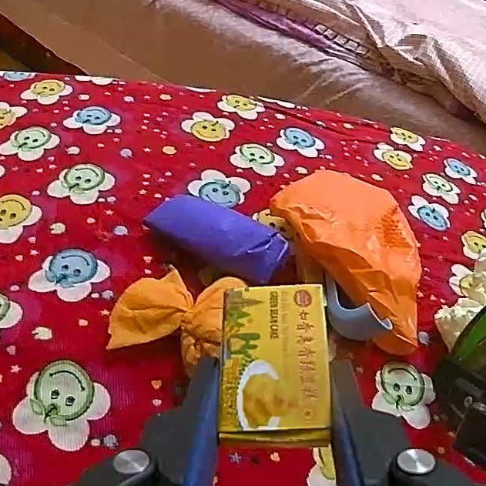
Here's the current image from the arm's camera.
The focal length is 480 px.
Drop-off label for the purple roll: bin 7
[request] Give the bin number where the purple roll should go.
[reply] The purple roll should go in bin 7.
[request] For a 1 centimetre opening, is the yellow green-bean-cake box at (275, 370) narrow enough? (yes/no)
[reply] No
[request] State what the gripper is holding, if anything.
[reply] The gripper has a small yellow green bean cake box between its jaws.
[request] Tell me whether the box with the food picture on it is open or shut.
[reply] The box looks shut.
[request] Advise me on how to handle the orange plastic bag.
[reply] Pinch a fold of the orange plastic gently and lift it slowly, since it is thin and could tear or slip.
